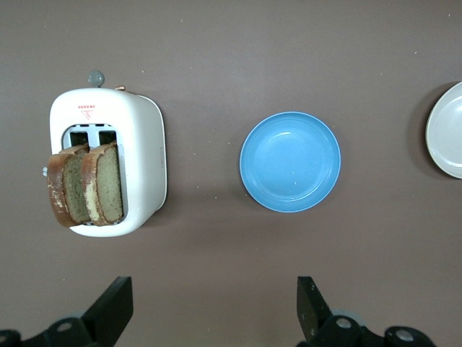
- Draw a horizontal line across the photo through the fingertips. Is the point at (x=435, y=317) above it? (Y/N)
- N.
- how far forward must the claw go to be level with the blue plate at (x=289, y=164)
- Approx. 406 mm.
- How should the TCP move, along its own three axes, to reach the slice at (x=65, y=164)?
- Head 203 mm to the left, 61 mm up and 193 mm forward.
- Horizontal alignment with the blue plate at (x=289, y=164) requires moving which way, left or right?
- Right for the blue plate at (x=289, y=164).
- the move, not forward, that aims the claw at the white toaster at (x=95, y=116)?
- It needs 185 mm to the left and 127 mm up.
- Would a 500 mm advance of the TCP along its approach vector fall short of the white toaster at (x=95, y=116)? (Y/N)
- N
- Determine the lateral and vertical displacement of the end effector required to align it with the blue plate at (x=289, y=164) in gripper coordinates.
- The in-plane displacement from the gripper axis to the blue plate at (x=289, y=164) amounts to 123 mm to the right and 51 mm up.
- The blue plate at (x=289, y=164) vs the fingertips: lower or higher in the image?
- The blue plate at (x=289, y=164) is higher in the image.
